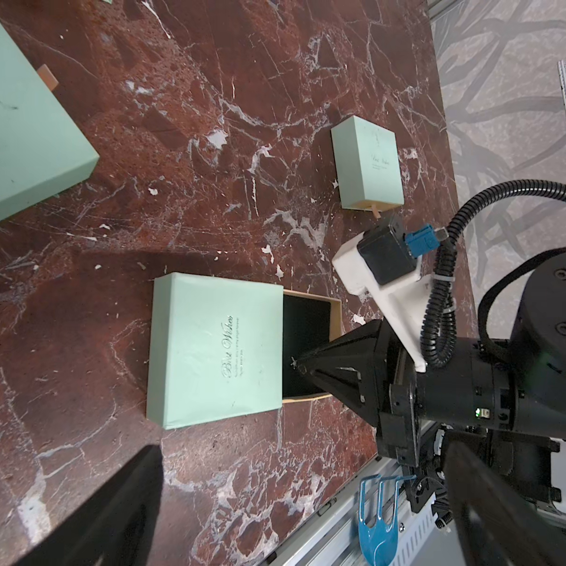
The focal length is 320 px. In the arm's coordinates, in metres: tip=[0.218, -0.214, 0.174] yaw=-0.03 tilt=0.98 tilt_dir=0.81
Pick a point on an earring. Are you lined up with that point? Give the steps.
Earring: at (294, 363)
Where the gripper would land if lowered vertically: (130, 402)
Error right in the image ≈ 0.125 m
Error up in the image ≈ 0.020 m
Image right, in the arm's axes = (cos(yaw), sin(yaw)) = (cos(-0.03), sin(-0.03)) = (1.000, -0.030)
Image up, in the arm's axes = (-sin(yaw), cos(yaw)) = (0.030, 1.000)
Move = error right × image right + error up × image up = 0.125 × (1.000, -0.030) + 0.020 × (0.030, 1.000) = (0.126, 0.016) m
Target = tip + move = (0.218, -0.214) + (0.126, 0.016) = (0.344, -0.198) m
Length of the move = √(0.126² + 0.016²) = 0.127 m
Lined up (within 0.02 m)? 0.127 ≥ 0.02, so no
